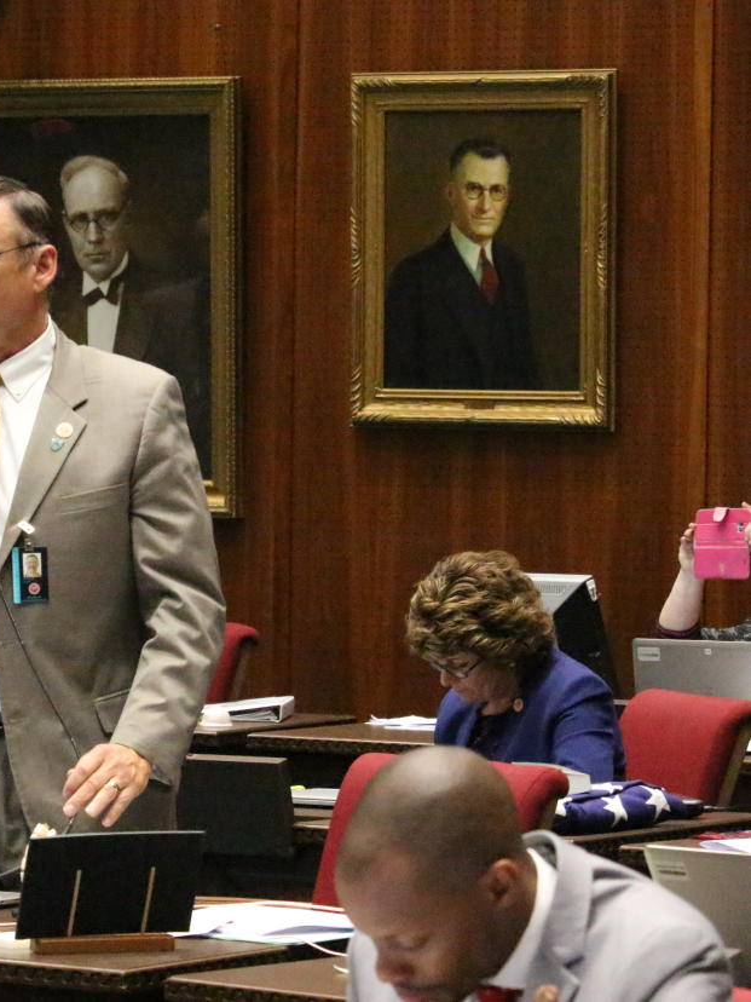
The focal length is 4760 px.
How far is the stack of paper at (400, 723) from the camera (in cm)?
1300.0
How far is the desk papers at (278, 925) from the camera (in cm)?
735.2
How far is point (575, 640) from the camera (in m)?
12.367
